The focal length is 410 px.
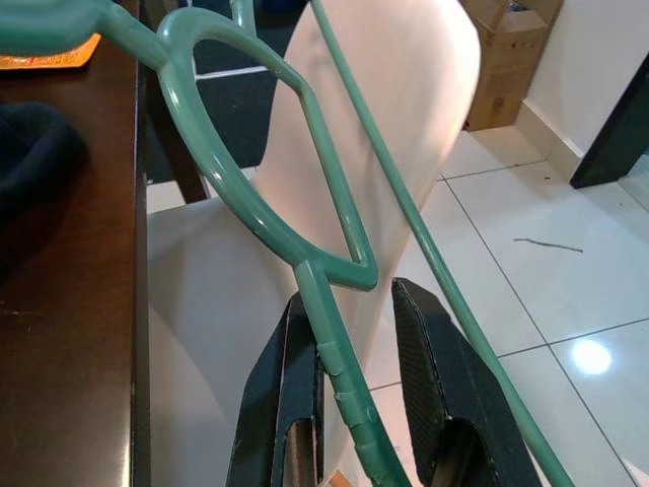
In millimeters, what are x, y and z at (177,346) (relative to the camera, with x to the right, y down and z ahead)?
(-181, 132, 503)

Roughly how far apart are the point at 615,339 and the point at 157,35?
1151mm

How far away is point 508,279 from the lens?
1059 mm

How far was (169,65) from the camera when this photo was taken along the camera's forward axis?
85 millimetres

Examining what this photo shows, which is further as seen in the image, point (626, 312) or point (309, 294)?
point (626, 312)

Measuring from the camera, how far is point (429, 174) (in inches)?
9.72

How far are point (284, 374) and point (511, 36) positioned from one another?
4.479ft

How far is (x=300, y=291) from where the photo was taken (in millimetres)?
88

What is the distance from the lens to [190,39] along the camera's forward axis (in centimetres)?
9.6

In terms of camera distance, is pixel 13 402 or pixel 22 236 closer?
pixel 13 402

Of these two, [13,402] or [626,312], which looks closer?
[13,402]

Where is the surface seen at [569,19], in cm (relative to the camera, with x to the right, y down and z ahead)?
(68.1, -61.1, 114.0)

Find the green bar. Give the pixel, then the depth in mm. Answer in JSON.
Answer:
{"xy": [331, 345], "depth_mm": 82}

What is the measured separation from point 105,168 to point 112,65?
5.69 inches

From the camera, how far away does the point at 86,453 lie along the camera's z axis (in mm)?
163

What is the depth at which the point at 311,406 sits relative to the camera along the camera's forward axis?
0.069 metres

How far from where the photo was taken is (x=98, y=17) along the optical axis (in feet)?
0.242

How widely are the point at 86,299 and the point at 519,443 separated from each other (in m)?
0.208
